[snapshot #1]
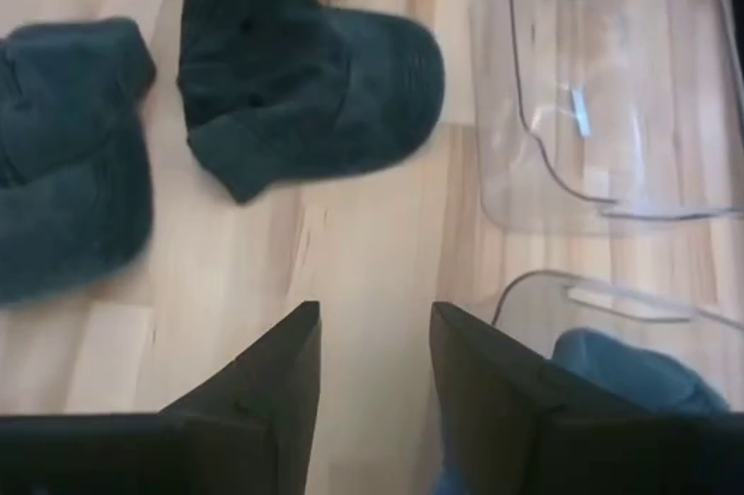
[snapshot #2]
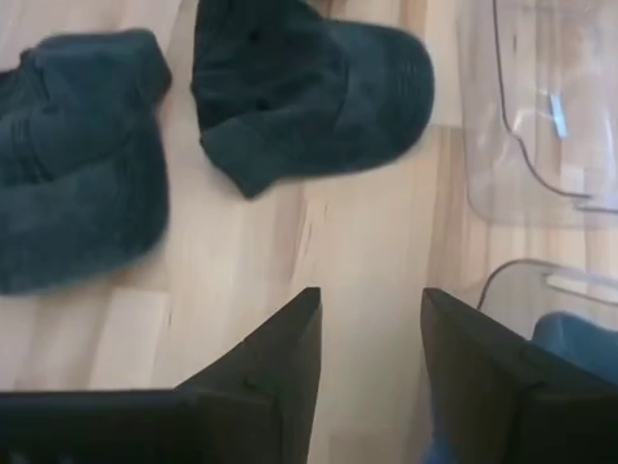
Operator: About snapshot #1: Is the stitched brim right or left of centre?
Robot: Left.
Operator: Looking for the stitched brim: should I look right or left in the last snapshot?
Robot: Left.
